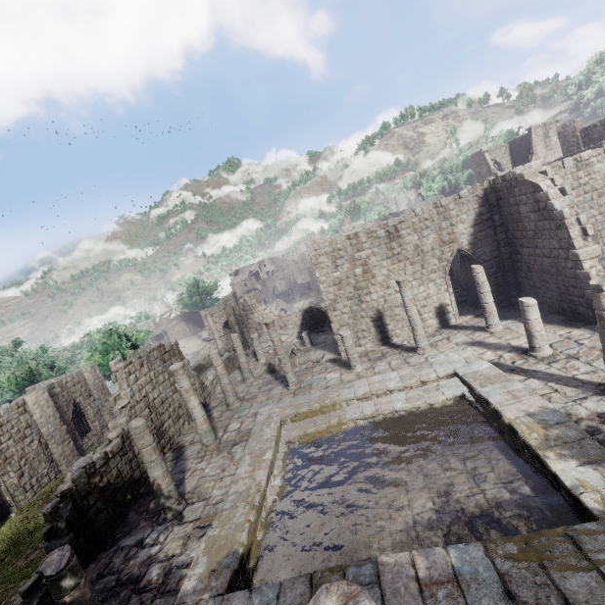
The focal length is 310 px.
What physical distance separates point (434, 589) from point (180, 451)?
12.0 m

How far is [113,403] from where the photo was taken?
1319 centimetres

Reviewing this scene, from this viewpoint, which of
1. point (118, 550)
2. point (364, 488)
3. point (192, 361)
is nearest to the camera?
point (364, 488)

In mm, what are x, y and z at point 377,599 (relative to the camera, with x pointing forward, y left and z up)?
(5465, -1301, -5199)

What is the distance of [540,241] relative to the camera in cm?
1404

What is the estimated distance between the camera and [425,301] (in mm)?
18110

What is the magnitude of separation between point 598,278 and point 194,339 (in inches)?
2850

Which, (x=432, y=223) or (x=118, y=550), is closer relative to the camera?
(x=118, y=550)

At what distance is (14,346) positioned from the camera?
41025mm

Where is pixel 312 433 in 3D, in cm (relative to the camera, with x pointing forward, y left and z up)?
(1254, -39, -527)

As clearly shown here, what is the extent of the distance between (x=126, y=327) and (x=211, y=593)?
32705 mm

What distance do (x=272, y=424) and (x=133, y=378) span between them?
6.52 m

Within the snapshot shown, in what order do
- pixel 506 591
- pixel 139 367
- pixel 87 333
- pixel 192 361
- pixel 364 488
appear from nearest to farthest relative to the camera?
pixel 506 591
pixel 364 488
pixel 139 367
pixel 87 333
pixel 192 361

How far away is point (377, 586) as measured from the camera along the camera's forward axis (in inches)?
223

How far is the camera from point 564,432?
299 inches

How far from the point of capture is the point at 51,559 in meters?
6.84

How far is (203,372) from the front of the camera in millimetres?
34309

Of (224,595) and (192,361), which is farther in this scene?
(192,361)

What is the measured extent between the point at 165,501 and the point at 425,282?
15.8 m

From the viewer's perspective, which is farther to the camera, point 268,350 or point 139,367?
point 268,350

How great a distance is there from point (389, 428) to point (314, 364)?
28.8 feet

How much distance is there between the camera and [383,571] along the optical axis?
589 centimetres

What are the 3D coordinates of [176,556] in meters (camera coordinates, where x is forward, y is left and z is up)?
(8.61, 3.45, -6.98)
